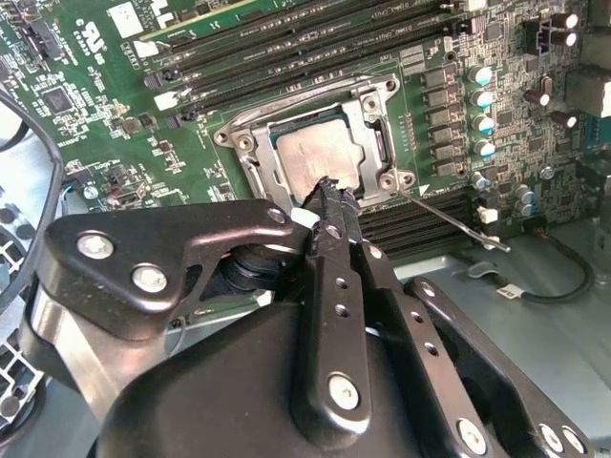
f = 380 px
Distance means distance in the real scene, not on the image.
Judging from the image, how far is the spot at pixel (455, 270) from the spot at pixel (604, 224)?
8.4 cm

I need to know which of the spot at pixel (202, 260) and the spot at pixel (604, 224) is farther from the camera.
the spot at pixel (604, 224)

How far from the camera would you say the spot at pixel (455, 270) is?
24.6 cm

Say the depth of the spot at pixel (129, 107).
19.9 cm

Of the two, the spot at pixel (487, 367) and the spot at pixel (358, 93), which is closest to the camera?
the spot at pixel (487, 367)

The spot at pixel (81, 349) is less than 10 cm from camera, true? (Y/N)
Y

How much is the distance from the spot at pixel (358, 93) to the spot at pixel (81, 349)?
17.3 cm

